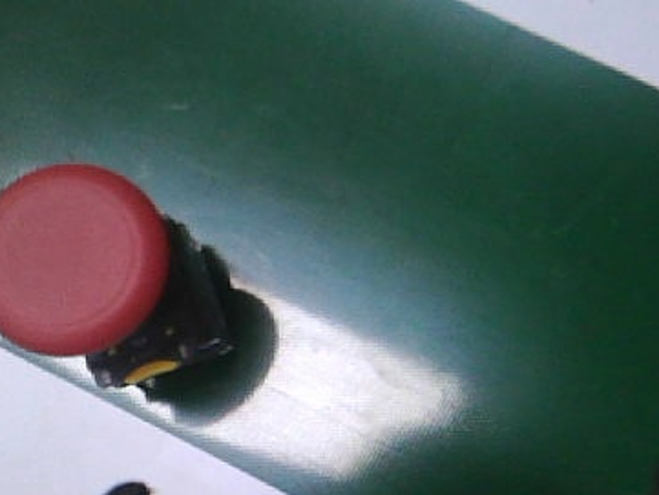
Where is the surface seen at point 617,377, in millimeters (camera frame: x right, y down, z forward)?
(77, 35, 234)

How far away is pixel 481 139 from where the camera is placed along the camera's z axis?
0.251 metres

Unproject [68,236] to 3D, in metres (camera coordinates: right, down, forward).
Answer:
(-0.052, -0.002, 0.185)

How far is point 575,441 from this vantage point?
0.231 m

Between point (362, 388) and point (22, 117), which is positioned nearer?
point (362, 388)

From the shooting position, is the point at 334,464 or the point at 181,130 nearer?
the point at 334,464

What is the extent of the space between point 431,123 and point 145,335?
0.101 m

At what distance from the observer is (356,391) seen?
0.239 m

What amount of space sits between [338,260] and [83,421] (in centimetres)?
12.2

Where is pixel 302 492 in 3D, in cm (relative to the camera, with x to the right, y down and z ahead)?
(-0.7, 6.4, 23.4)

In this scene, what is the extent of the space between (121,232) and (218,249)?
6.6 cm

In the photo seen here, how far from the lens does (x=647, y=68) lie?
324 mm

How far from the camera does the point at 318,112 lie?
256mm

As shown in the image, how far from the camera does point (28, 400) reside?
0.315 metres

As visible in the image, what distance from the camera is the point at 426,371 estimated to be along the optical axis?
0.782 ft

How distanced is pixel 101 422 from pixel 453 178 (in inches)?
5.95

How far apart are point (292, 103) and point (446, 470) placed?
11.0 centimetres

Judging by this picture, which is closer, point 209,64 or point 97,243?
point 97,243

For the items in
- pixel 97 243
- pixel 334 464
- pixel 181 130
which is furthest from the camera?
pixel 181 130

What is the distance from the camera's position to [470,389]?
9.31 inches

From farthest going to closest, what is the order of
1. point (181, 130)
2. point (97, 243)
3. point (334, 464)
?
point (181, 130) > point (334, 464) > point (97, 243)

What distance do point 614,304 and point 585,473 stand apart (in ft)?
0.151

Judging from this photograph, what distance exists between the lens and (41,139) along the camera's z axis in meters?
0.261
